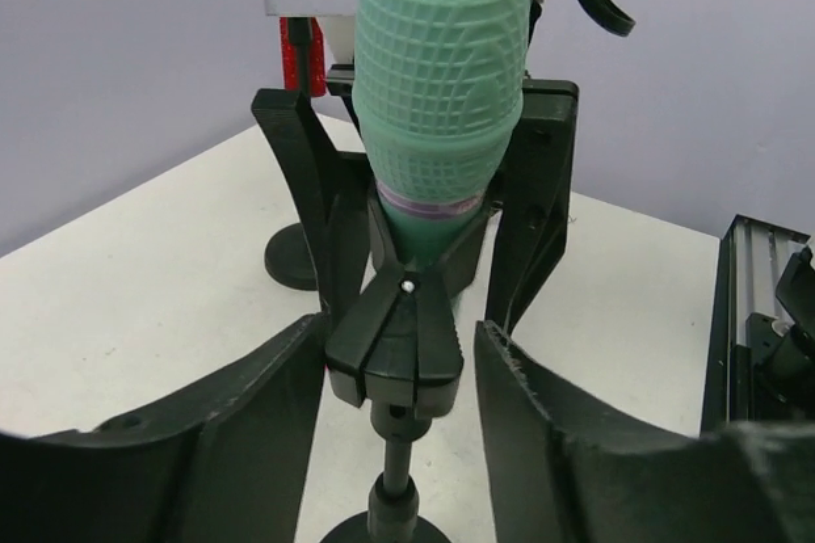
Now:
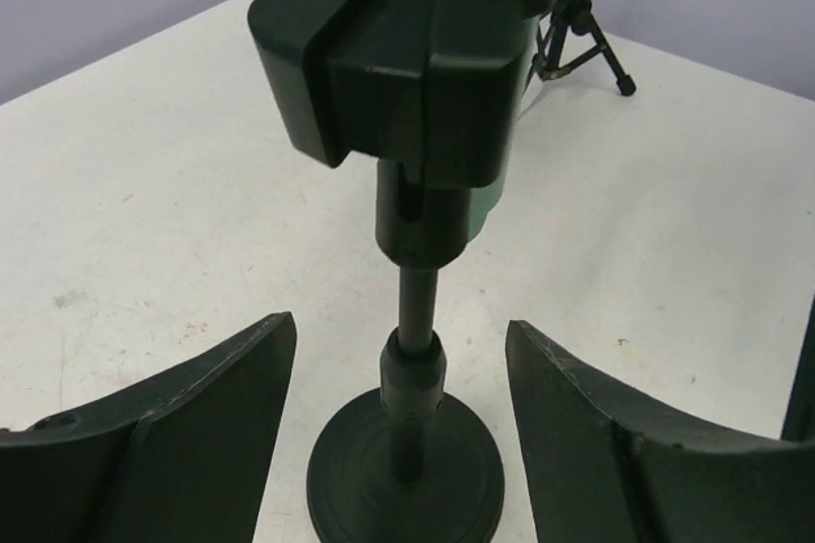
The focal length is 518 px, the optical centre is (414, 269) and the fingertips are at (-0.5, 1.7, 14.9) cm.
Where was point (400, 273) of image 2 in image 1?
[385, 444]
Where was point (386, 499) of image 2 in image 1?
out of view
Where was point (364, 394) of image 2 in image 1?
[344, 521]
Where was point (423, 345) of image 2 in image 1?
[401, 488]
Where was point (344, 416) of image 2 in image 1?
[332, 540]
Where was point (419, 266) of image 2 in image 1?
[401, 442]
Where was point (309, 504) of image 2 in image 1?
out of view
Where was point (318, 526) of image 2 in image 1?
out of view
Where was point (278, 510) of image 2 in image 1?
out of view
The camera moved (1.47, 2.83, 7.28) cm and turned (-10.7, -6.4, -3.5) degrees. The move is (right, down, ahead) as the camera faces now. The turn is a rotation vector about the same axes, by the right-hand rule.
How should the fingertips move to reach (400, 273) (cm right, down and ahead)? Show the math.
Match in image 1: (385, 444)
Lens distortion: small
With the camera's turn undone = (385, 444) rotated by (10.7, 6.4, 3.5) degrees = (436, 341)
Disparity in y = 341 − 273 = 68 px
Pixels from centre = 341 − 269 = 72 px
Depth = (focal length × move down − pixels from centre × move ahead) / disparity = (518 × 2.83 − 72 × 7.28) / 68 = (1465.94 − 524.16) / 68 = 941.78 / 68 = 13.8 cm
Right of the camera = (x − centre x) × depth / focal length = (400 − 414) × 13.8 / 518 = -0.4 cm
Down from the camera = (y − centre y) × depth / focal length = (273 − 269) × 13.8 / 518 = 0.1 cm
From the fingertips = (right, down, depth) − fingertips = (-0.4, 0.1, 13.8) − (-0.5, 1.7, 14.9) = (0.1, -1.6, -1.1) cm
Between the fingers? no
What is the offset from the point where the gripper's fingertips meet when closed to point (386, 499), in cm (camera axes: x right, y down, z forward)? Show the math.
Match in image 1: out of view, so can't triangulate
Estimated depth ≈ 27.4 cm
Right of the camera = (x − centre x) × depth / focal length = (386 − 414) × 27.4 / 518 = -1.5 cm
Down from the camera = (y − centre y) × depth / focal length = (499 − 269) × 27.4 / 518 = 12.2 cm
From the fingertips = (right, down, depth) − fingertips = (-1.5, 12.2, 27.4) − (-0.5, 1.7, 14.9) = (-1.0, 10.5, 12.5) cm
Between the fingers? no
